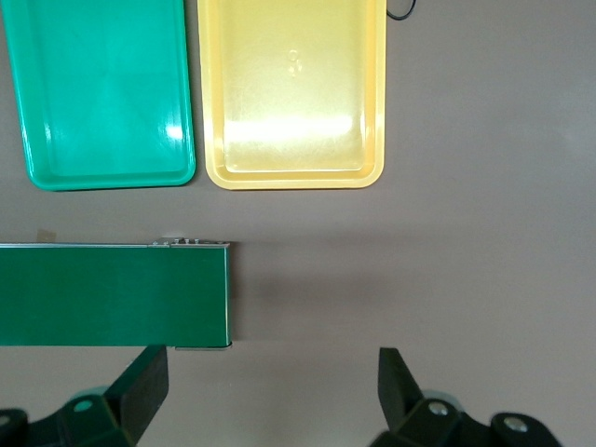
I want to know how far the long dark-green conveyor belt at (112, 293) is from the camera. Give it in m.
Around 0.515 m.
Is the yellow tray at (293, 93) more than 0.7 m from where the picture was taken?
Nope.
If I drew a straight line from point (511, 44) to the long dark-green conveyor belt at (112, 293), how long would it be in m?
It comes to 0.697 m.
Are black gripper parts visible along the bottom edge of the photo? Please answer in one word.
Yes
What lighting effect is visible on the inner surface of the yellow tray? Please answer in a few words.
A bright, glossy reflection
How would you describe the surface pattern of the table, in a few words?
Plain and unpatterned
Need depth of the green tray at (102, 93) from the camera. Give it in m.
Maybe 0.543 m.
